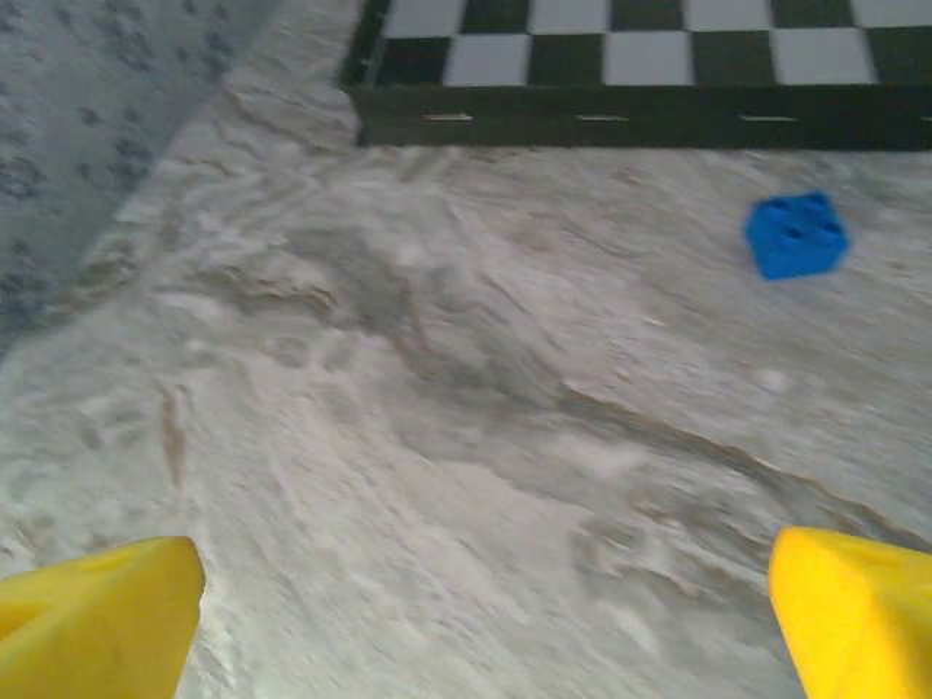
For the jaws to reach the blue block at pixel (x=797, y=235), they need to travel 5.4in right, 0.4in up and 6.9in forward.
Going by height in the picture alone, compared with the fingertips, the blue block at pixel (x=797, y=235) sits higher.
